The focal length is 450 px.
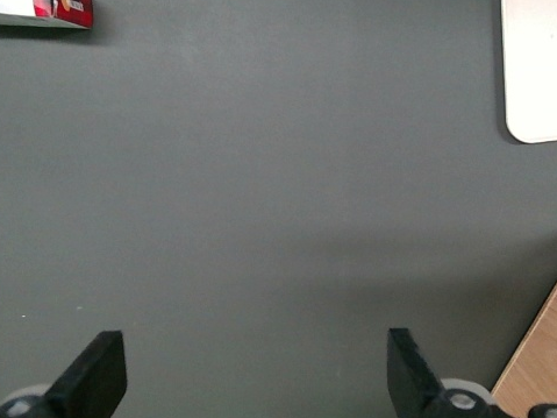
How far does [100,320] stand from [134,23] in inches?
16.57

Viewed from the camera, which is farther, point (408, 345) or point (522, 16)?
point (522, 16)

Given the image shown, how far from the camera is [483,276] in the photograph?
2.121ft

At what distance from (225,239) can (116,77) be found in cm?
26.2

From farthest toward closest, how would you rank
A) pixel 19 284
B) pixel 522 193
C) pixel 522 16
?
pixel 19 284 > pixel 522 193 > pixel 522 16

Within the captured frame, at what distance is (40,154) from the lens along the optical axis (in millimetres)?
618

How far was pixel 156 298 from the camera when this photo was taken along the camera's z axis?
66.2 cm

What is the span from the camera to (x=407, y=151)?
0.61 meters

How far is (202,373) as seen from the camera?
68.7cm

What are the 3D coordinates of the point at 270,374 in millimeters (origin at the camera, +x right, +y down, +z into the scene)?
(-12, 247, 686)

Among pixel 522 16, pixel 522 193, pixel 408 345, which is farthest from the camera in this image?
pixel 522 193

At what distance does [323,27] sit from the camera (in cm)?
57.5

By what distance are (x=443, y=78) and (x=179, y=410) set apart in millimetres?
616

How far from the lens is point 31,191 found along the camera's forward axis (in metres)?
0.63

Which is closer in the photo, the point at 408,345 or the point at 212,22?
the point at 408,345

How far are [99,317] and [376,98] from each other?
1.650 feet

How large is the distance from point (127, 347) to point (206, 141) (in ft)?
1.08

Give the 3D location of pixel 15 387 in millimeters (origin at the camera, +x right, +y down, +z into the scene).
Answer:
(-397, 269, 697)

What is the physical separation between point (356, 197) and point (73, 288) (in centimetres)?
42.6

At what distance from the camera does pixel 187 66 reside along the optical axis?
589 millimetres

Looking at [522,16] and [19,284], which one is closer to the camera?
[522,16]

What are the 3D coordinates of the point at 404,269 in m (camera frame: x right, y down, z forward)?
(0.180, 0.086, 0.646)

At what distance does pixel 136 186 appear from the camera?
2.052 feet
